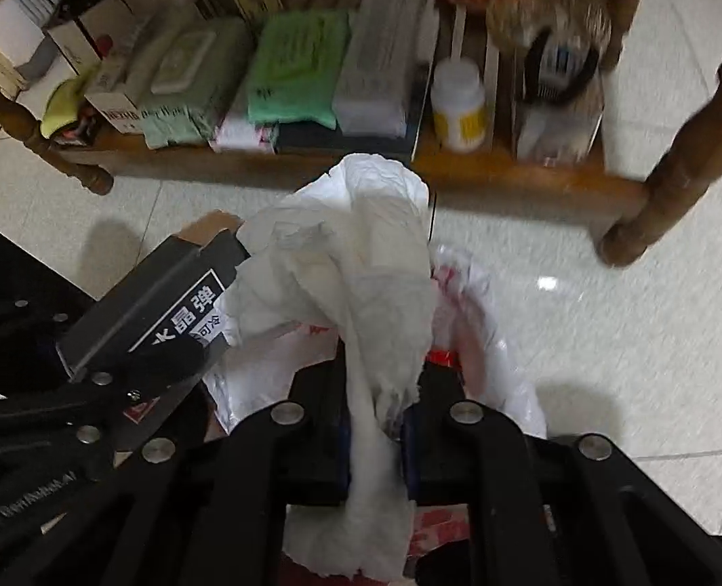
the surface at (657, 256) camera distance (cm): 46.9
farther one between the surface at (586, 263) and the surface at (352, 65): surface at (586, 263)
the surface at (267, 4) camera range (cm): 42.4
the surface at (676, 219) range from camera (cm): 31.6
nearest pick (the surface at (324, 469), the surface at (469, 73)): surface at (324, 469)
